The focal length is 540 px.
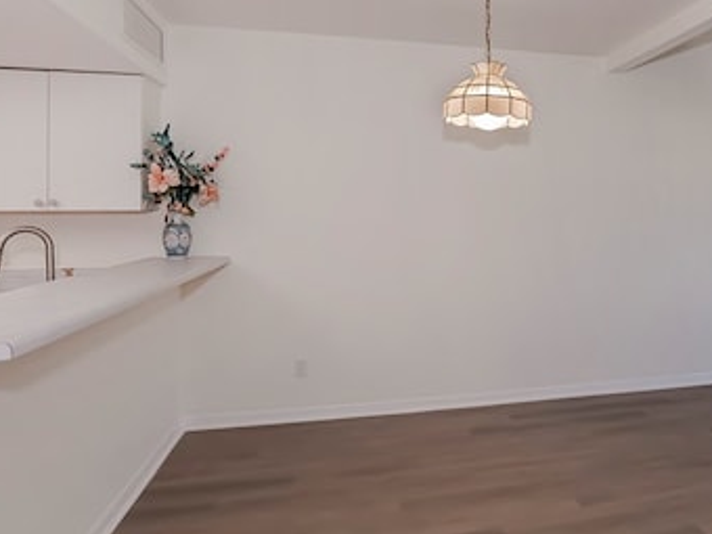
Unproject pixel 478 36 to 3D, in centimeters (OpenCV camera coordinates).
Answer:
(87, -165, 358)

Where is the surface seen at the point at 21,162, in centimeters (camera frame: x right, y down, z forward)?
(-176, -61, 337)

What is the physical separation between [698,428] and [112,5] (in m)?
4.24

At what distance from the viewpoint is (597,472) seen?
115 inches

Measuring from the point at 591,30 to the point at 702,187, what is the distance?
1.75 m

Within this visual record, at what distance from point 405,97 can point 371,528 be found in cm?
274

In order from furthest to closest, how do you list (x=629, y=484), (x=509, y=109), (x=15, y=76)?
1. (x=15, y=76)
2. (x=629, y=484)
3. (x=509, y=109)

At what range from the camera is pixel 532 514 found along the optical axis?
8.61 ft

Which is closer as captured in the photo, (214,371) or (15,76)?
(15,76)

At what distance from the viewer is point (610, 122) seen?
3.92m

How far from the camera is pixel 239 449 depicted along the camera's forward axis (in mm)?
3706

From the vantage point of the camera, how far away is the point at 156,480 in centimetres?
340

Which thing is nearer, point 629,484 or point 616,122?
point 629,484

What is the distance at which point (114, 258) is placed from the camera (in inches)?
151

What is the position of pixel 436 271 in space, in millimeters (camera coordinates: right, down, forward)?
(631, 19, 4001)

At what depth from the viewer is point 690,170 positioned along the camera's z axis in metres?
3.95

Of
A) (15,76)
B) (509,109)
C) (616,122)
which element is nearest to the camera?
(509,109)

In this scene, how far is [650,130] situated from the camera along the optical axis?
3918 millimetres

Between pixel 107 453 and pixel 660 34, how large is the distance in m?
3.93

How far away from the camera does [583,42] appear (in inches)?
140

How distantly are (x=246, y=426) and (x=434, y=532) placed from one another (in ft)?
6.04

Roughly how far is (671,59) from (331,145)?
287 cm
